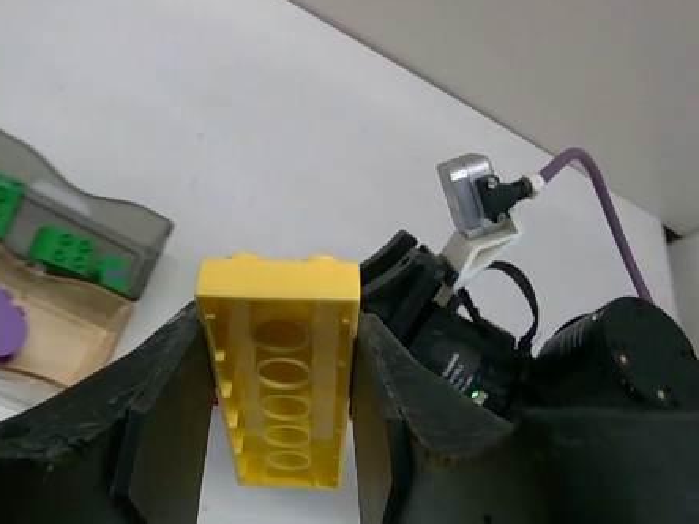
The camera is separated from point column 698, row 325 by 1044 millimeters.
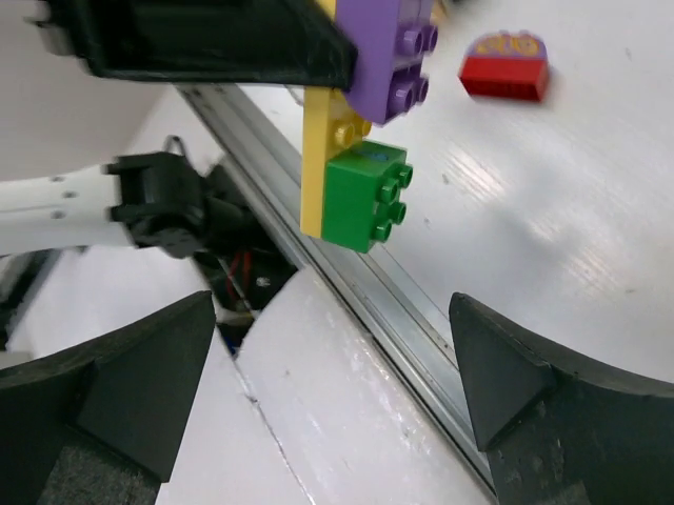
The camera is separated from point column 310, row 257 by 437 millimeters.
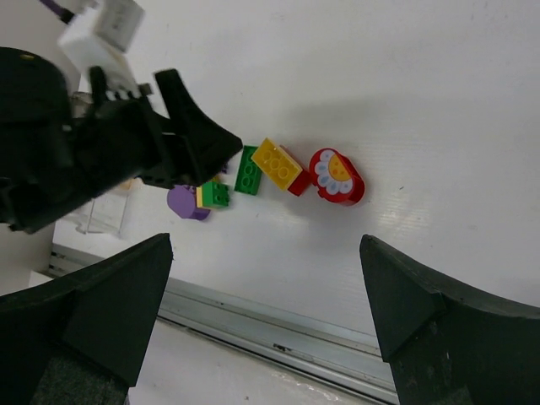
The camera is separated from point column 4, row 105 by 159 millimeters.
